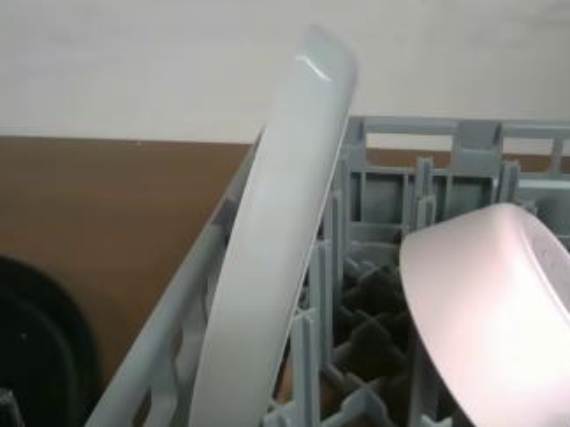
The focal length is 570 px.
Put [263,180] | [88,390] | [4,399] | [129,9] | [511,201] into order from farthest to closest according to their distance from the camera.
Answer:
[129,9], [511,201], [88,390], [263,180], [4,399]

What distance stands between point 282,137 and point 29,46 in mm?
577

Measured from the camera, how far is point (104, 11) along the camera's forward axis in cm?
61.0

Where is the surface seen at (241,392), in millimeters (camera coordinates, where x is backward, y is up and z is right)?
(-189, -59, -14)

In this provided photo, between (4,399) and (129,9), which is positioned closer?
(4,399)

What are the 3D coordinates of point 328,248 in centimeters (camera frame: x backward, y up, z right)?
(-29.4, -1.8, 2.2)

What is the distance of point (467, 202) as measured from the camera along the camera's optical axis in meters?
0.428

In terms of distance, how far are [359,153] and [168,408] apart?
0.251m

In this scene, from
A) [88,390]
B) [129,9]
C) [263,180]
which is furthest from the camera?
[129,9]

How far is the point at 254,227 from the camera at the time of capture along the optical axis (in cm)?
17.6

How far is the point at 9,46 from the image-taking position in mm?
650

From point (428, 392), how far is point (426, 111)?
0.403 meters

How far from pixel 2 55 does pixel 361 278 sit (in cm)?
51.7

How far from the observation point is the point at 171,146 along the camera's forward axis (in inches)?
25.88

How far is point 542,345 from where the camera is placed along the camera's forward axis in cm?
20.6

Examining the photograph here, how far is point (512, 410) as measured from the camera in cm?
20.8

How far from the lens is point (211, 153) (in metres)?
0.632

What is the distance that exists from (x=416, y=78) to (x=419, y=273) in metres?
0.391

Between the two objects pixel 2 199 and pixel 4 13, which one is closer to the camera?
pixel 2 199

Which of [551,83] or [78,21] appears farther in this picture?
[78,21]

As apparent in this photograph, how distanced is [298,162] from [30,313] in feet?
0.938

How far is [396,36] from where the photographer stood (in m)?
0.566

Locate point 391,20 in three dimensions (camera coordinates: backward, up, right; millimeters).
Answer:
(-559, 190, 105)
